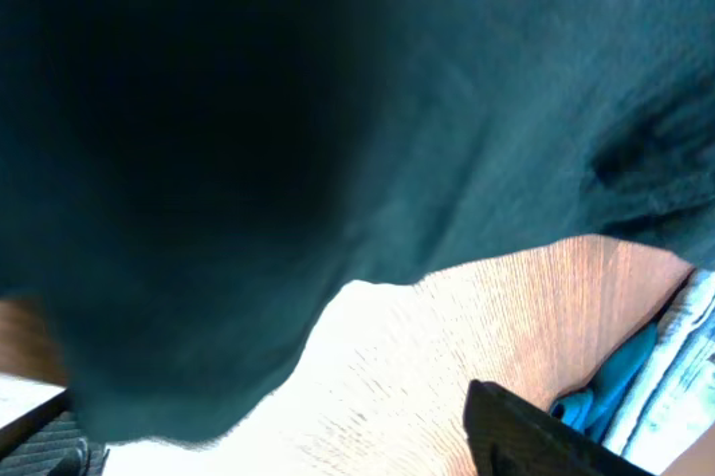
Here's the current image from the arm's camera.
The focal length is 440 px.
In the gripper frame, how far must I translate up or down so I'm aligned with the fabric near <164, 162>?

5.1 cm up

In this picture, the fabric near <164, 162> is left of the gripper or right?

Left

